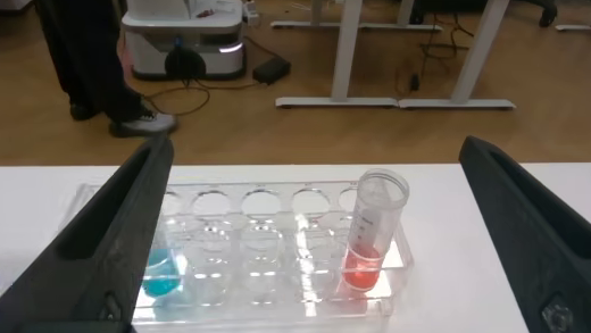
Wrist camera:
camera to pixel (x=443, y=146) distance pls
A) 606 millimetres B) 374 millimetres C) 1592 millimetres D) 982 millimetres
C)
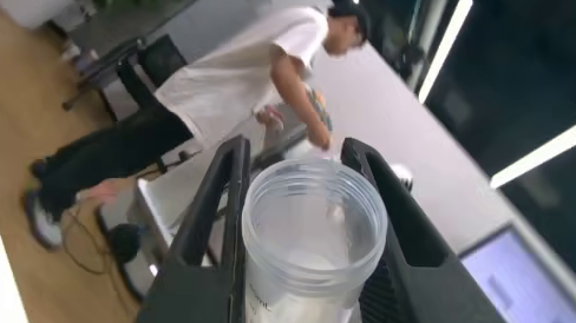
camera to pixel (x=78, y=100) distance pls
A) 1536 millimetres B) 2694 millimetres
B)
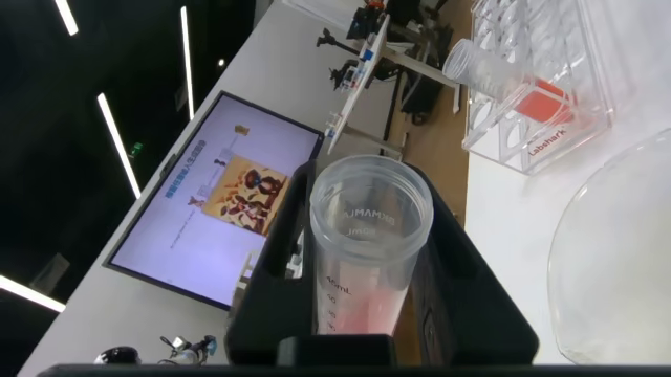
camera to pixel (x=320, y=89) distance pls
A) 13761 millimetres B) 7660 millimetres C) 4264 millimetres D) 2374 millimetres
C)
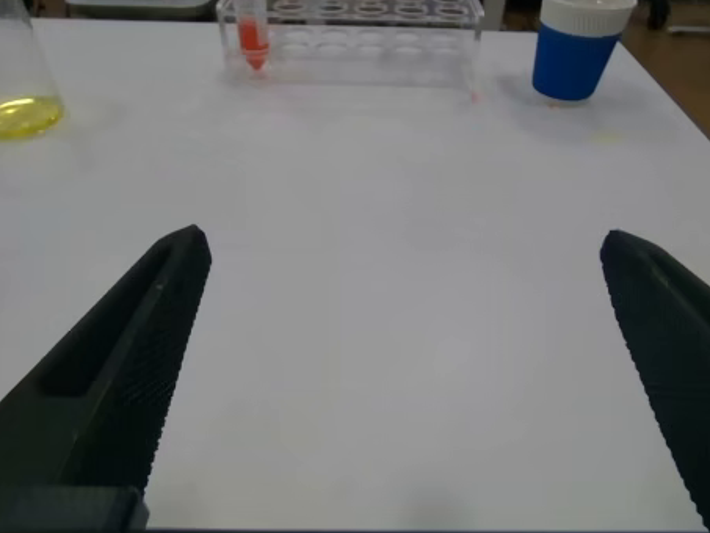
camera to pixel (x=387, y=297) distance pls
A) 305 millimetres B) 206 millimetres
A)
